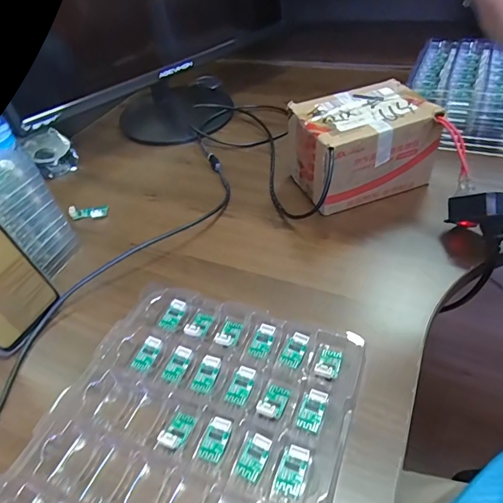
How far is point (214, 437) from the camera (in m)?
0.28
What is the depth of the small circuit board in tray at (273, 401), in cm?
30.6
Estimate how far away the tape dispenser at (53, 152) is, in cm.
61.0
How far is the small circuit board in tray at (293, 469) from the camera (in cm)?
26.9
